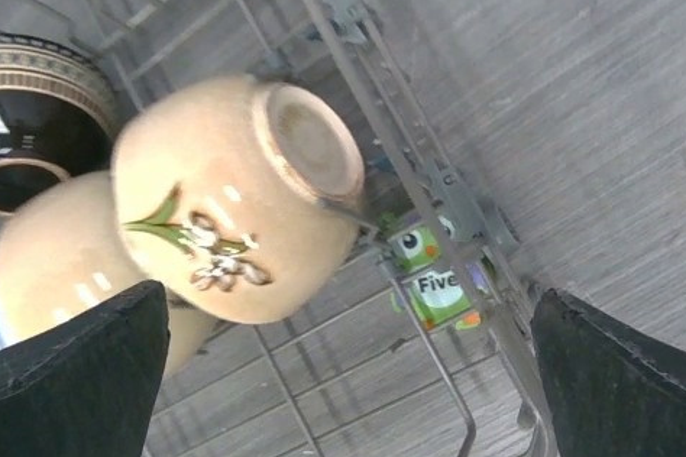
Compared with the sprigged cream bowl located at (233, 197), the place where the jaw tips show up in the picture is lower.
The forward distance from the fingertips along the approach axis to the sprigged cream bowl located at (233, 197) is 8.0 cm.
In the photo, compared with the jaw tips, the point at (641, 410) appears lower.
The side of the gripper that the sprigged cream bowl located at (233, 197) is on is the left.
